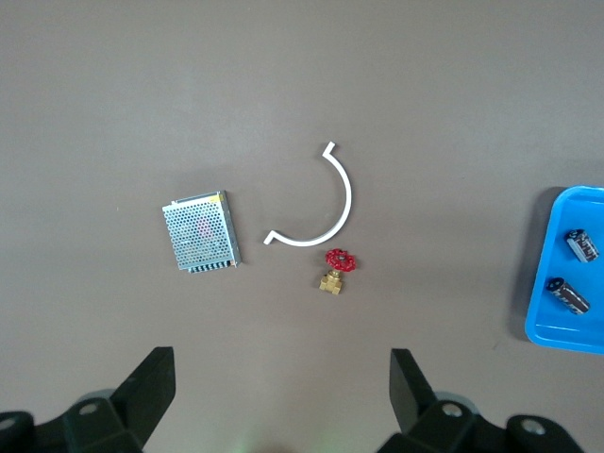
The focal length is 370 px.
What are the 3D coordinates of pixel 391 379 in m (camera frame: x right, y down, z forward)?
(0.035, 0.061, 0.150)

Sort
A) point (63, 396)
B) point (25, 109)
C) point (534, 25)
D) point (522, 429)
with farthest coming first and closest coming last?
point (63, 396), point (25, 109), point (534, 25), point (522, 429)

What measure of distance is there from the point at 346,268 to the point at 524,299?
0.310 metres

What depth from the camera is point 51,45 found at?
60.7cm

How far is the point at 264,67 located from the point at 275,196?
0.683 ft

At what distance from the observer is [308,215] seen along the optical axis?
0.621 m

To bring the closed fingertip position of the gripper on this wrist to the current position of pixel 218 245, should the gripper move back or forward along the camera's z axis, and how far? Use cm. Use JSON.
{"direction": "forward", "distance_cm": 44.5}

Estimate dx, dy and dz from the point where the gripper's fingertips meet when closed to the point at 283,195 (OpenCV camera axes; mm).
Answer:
(-26, -121, 454)

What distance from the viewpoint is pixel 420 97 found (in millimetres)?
574

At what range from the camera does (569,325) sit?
0.611 m

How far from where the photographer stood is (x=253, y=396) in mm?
689

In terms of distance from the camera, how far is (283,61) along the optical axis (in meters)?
0.581

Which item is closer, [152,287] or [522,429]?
[522,429]

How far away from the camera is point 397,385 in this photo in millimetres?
139

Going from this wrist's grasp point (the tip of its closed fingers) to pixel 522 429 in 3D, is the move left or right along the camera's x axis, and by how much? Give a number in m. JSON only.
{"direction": "right", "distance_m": 0.067}

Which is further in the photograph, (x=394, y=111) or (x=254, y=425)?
(x=254, y=425)

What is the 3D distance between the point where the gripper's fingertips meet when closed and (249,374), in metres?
0.564

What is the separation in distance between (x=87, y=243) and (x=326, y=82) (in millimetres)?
510

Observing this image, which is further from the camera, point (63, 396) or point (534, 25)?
point (63, 396)

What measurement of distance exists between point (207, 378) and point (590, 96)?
79.9 centimetres

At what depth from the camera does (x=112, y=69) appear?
60.5cm

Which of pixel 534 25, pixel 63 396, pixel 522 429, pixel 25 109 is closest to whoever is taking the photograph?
pixel 522 429

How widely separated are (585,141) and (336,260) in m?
0.430

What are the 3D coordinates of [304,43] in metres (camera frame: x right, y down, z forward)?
(-0.001, -0.295, 0.574)

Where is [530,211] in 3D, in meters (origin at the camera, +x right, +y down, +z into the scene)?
(0.367, -0.030, 0.589)

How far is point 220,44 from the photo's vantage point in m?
0.585

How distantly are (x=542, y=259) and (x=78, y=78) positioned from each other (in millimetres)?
814
